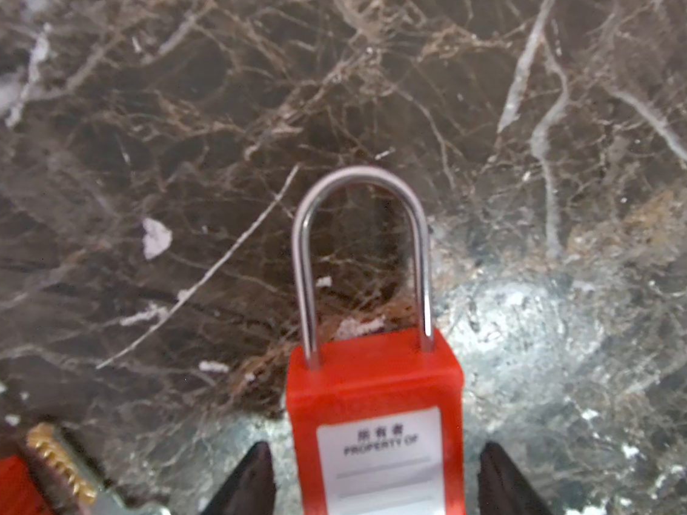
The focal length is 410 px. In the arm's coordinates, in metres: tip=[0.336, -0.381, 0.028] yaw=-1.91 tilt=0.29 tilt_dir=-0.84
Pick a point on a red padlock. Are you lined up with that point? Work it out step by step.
Red padlock: at (374, 393)
Going straight down, the gripper lands at: (369, 469)
Gap right in the image ≈ 0.000 m
Gap up in the image ≈ 0.021 m
Image right, in the arm's axes = (cos(yaw), sin(yaw)) = (cos(-1.91), sin(-1.91)) = (-0.333, -0.943)
Image up, in the arm's axes = (-sin(yaw), cos(yaw)) = (0.943, -0.333)
Move = gap right × image right + gap up × image up = 0.000 × (-0.333, -0.943) + 0.021 × (0.943, -0.333) = (0.020, -0.007) m
Target = tip + move = (0.336, -0.381) + (0.020, -0.007) = (0.356, -0.388) m
Distance to move = √(0.020² + (-0.007)²) = 0.021 m
Lined up (within 0.02 m)? 0.021 ≥ 0.02, so no
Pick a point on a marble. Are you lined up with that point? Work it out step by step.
Marble: at (625, 122)
Going straight down, the gripper lands at: (369, 469)
Gap right in the image ≈ 0.067 m
Gap up in the image ≈ 0.075 m
Image right, in the arm's axes = (cos(yaw), sin(yaw)) = (cos(-1.91), sin(-1.91)) = (-0.333, -0.943)
Image up, in the arm's axes = (-sin(yaw), cos(yaw)) = (0.943, -0.333)
Move = gap right × image right + gap up × image up = 0.067 × (-0.333, -0.943) + 0.075 × (0.943, -0.333) = (0.048, -0.088) m
Target = tip + move = (0.336, -0.381) + (0.048, -0.088) = (0.384, -0.469) m
Distance to move = √(0.048² + (-0.088)²) = 0.100 m
Lined up (within 0.02 m)? 0.100 ≥ 0.02, so no
